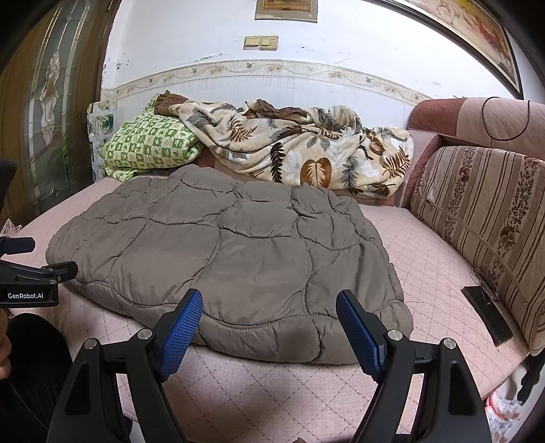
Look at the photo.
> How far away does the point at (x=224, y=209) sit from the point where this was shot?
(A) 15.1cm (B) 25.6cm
(B)
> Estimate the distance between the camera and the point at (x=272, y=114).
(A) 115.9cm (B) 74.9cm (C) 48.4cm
(B)
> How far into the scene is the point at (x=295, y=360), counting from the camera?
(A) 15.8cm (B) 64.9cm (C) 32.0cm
(A)
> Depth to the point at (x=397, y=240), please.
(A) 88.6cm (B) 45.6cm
(B)
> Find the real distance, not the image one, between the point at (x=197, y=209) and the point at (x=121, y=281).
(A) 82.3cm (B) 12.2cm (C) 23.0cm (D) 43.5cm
(B)
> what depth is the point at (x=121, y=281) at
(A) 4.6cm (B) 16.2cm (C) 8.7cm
(B)
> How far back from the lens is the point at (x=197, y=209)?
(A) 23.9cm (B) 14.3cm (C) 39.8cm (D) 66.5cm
(A)
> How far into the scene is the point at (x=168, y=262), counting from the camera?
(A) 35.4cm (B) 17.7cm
(B)
